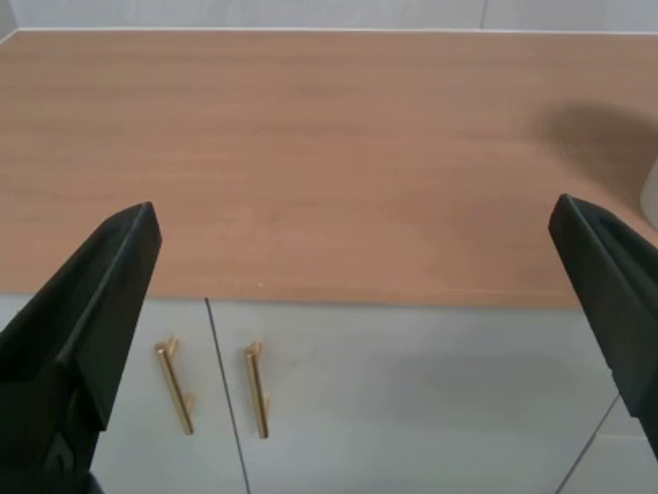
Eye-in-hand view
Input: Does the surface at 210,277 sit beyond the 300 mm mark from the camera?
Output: yes
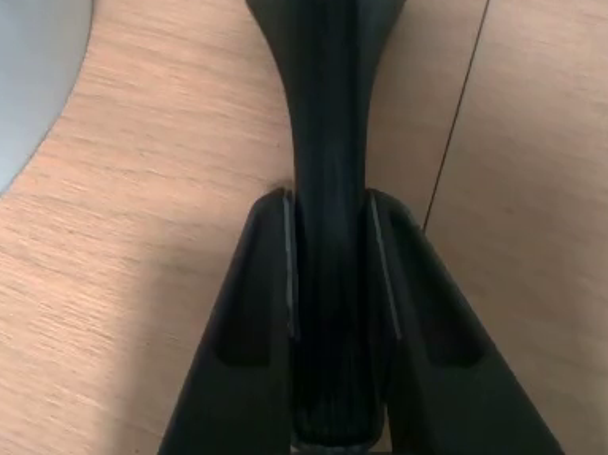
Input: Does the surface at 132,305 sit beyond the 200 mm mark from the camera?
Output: no
